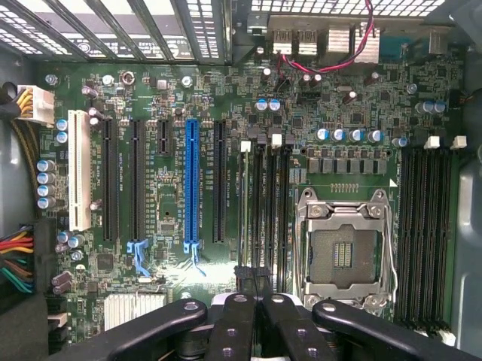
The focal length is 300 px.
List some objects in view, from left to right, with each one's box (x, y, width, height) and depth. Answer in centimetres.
multicolored wire bundle: [0, 227, 34, 66]; 18.9 cm
blue silver capacitor: [36, 159, 19, 13]; 21.2 cm
green motherboard: [37, 48, 426, 295]; 22.1 cm
blue silver capacitor: [37, 172, 19, 12]; 21.3 cm
blue silver capacitor: [56, 119, 12, 13]; 21.2 cm
blue silver capacitor: [56, 132, 12, 12]; 21.2 cm
blue silver capacitor: [67, 235, 18, 13]; 21.6 cm
white expansion slot: [68, 111, 23, 120]; 20.5 cm
black expansion slot: [101, 118, 18, 123]; 21.4 cm
black expansion slot: [130, 120, 16, 120]; 21.2 cm
black expansion slot: [157, 120, 15, 36]; 21.4 cm
blue expansion slot: [184, 119, 15, 134]; 21.8 cm
black memory slot: [213, 120, 14, 124]; 21.4 cm
black expansion slot: [251, 134, 16, 134]; 22.5 cm
blue silver capacitor: [255, 99, 13, 13]; 21.5 cm
black memory slot: [264, 147, 15, 128]; 22.1 cm
black expansion slot: [277, 135, 17, 158]; 21.2 cm
black expansion slot: [395, 149, 63, 183]; 22.8 cm
blue silver capacitor: [415, 101, 20, 13]; 21.8 cm

